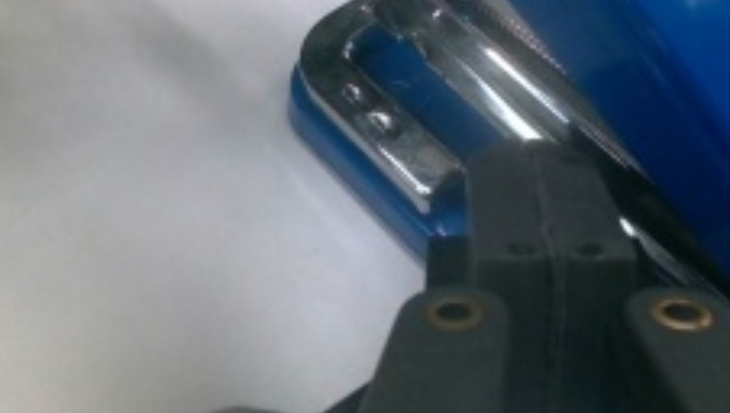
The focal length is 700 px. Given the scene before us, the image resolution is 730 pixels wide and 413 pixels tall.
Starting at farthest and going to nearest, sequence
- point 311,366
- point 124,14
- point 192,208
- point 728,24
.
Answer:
point 124,14 > point 192,208 > point 311,366 > point 728,24

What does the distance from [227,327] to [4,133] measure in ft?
0.225

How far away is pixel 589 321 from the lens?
0.069 metres

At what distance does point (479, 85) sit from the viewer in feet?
0.369

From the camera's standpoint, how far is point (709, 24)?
64 mm

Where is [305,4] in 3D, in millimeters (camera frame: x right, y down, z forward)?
(-14, -47, 164)

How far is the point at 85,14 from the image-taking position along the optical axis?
17.1 centimetres

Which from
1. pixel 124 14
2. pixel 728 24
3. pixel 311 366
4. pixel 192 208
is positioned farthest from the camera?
pixel 124 14

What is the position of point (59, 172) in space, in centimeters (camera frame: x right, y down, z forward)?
(-5.9, -0.7, 14.5)

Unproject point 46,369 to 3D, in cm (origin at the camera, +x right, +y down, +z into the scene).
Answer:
(-5.1, 2.6, 12.3)

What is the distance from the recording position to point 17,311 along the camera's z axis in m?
0.130

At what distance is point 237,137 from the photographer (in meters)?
0.145

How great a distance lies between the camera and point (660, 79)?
6.5cm

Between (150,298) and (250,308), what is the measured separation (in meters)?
0.018

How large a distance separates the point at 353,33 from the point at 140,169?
49 mm

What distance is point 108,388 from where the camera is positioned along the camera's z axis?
12.0 centimetres

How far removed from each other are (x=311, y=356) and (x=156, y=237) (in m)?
0.038

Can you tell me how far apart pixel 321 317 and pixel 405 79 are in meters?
0.044

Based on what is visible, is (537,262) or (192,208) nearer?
(537,262)

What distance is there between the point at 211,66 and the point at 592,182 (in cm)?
10.1

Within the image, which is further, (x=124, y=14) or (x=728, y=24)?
(x=124, y=14)

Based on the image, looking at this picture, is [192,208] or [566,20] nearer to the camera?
[566,20]

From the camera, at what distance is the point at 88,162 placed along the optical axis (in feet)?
0.479
